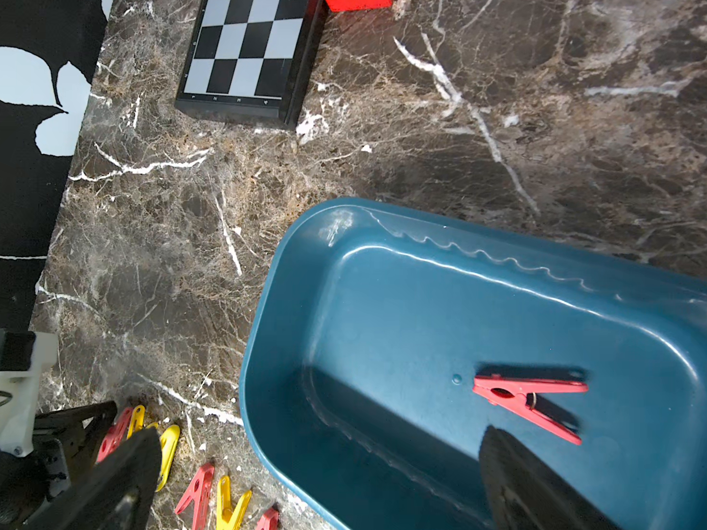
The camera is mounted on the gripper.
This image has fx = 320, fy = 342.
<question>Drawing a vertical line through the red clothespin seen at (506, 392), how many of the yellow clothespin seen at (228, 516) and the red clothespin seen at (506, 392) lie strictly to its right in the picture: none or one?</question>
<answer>None</answer>
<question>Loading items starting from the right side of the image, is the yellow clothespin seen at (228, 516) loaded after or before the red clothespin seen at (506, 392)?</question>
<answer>After</answer>
